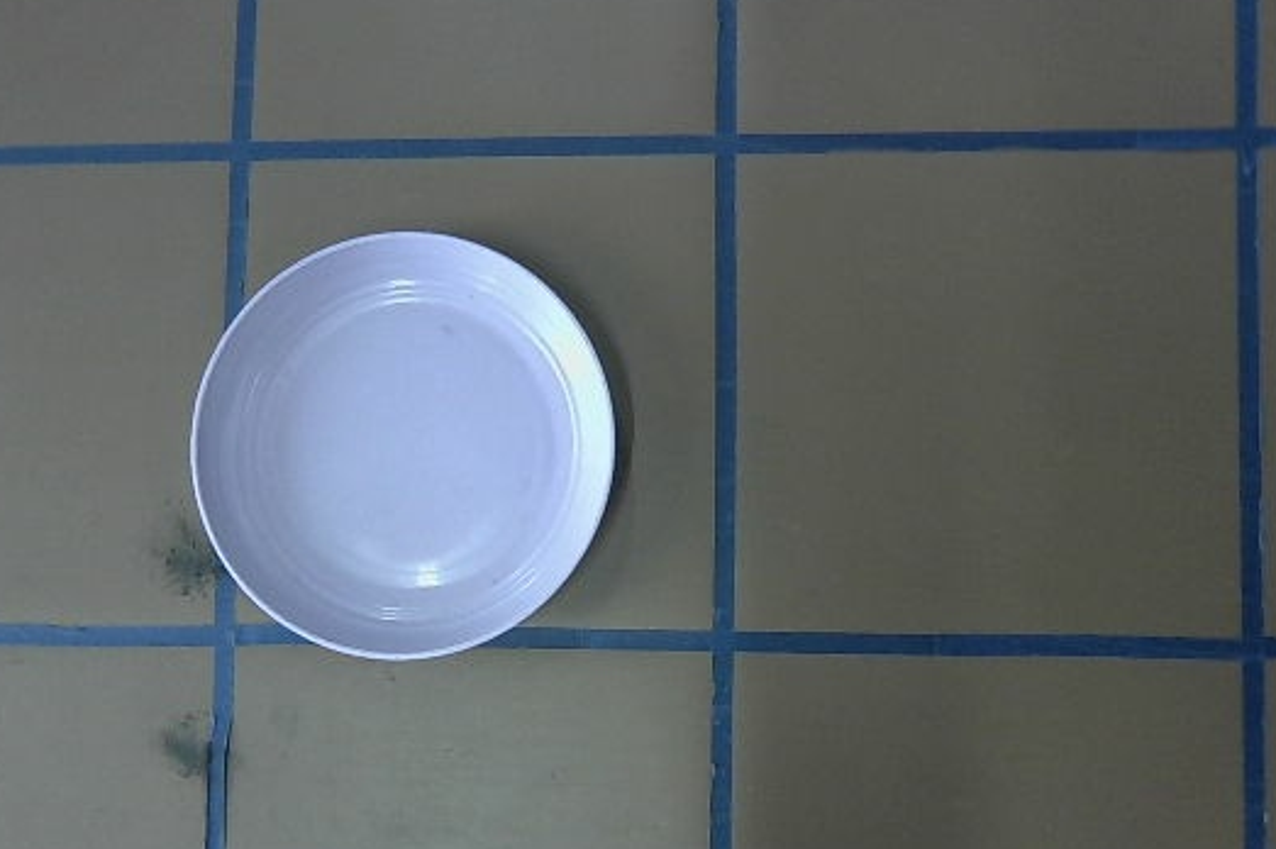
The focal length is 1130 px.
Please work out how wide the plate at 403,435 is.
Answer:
I'd estimate 191 mm.
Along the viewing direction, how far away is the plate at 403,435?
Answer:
The depth is 529 mm.
